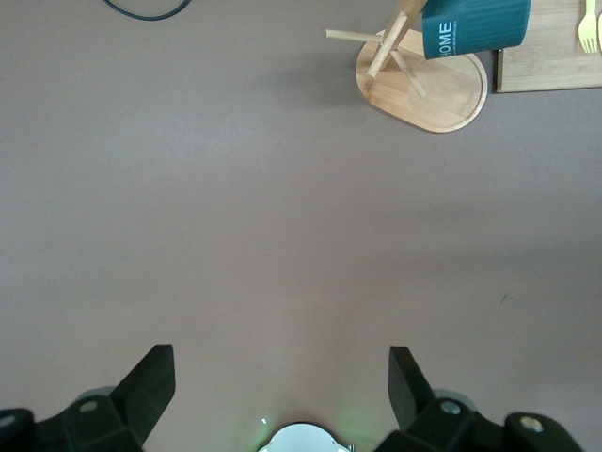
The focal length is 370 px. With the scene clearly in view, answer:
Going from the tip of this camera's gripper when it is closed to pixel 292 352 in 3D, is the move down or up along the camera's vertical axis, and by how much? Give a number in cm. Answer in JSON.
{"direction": "down", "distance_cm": 17.5}

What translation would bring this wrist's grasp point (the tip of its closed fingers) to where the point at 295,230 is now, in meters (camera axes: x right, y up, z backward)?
(-0.004, 0.062, -0.495)

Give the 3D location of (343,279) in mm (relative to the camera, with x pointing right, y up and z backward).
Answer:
(73, -90, -671)

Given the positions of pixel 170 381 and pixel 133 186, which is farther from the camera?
pixel 133 186

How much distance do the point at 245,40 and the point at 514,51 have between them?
0.434 metres

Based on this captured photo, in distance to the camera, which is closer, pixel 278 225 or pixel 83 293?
pixel 278 225

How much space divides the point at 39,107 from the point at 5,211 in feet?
0.681

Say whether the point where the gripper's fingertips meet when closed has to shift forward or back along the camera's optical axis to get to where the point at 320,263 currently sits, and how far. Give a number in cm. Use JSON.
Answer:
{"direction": "forward", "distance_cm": 50.4}

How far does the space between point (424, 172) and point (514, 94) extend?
191 mm

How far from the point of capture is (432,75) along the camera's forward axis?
0.590 metres

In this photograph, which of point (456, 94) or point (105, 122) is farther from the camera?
point (105, 122)

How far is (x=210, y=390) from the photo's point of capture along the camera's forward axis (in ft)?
2.396

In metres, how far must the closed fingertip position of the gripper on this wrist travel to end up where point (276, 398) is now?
0.626

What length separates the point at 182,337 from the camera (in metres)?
0.711

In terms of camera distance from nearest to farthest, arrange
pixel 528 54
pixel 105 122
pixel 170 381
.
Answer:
1. pixel 170 381
2. pixel 528 54
3. pixel 105 122

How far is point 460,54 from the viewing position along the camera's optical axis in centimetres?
39.1

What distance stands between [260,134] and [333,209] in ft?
0.601

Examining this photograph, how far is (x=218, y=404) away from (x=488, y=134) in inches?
28.26

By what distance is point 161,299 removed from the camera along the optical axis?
69.8 centimetres

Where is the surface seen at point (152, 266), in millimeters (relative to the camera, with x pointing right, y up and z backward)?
(-286, -70, -687)

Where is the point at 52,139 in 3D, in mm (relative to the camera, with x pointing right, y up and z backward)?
(-455, 163, -653)

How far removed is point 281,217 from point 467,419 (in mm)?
568

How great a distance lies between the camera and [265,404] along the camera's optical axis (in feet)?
2.393

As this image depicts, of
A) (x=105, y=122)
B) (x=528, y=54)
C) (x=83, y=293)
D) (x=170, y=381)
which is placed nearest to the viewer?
(x=170, y=381)

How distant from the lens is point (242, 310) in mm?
693

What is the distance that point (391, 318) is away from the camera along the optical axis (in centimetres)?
68.0

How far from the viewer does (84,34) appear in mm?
617
